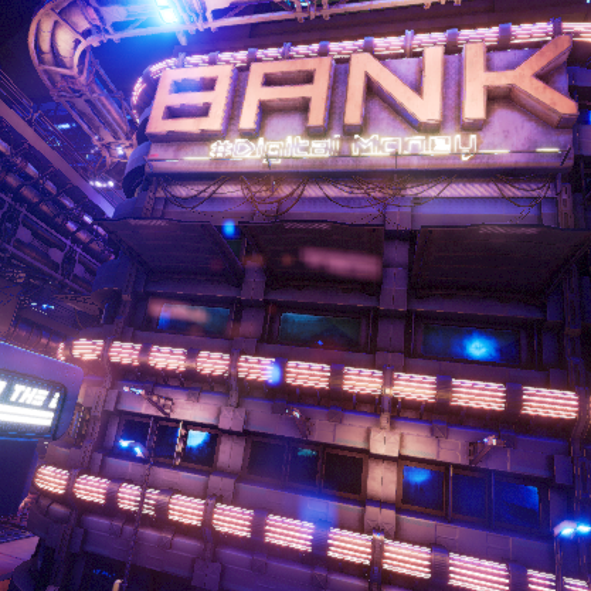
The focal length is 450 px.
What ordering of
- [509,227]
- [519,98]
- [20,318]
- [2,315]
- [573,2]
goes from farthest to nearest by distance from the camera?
[20,318] > [2,315] > [573,2] > [519,98] > [509,227]

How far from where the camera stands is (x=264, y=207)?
18.0 m

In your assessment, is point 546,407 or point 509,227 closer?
point 509,227

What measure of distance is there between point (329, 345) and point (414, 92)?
9520 mm

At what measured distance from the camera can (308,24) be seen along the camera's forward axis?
2366 centimetres

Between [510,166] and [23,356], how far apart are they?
1596 centimetres

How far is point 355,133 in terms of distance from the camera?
56.2 ft

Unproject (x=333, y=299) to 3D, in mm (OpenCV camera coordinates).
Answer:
(1271, 137, 16396)

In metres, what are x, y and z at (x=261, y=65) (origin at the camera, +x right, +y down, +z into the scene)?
(-1.47, -9.39, 18.36)

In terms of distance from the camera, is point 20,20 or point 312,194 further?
point 20,20

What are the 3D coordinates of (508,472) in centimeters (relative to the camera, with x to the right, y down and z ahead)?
(605, 511, 1394)

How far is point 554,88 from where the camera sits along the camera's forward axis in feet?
54.4

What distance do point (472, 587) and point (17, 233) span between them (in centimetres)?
2415

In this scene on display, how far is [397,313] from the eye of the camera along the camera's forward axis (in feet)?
52.6

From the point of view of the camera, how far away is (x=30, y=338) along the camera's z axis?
3043 centimetres

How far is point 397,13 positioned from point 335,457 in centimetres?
2103

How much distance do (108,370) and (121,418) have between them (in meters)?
1.93

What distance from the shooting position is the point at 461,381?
14.1 metres

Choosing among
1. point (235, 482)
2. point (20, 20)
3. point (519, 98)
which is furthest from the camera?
point (20, 20)

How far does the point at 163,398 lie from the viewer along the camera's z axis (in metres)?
15.4

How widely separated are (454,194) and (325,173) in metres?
4.63

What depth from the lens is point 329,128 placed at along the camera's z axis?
692 inches

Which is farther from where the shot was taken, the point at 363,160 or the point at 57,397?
the point at 363,160
